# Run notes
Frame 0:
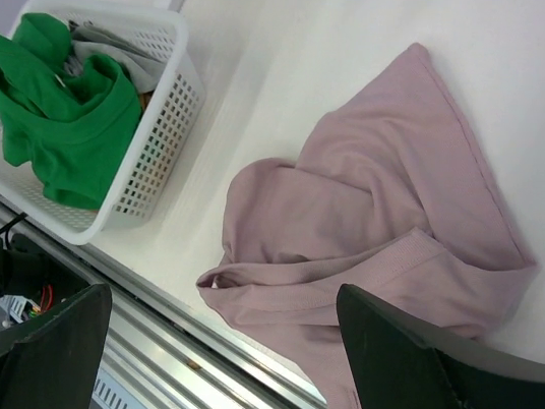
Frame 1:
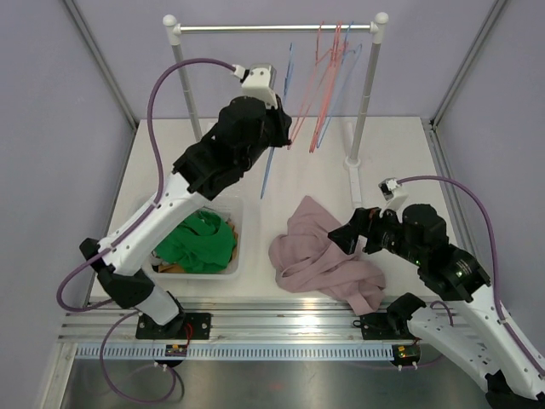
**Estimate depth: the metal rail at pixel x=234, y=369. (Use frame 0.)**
about 0.42 metres

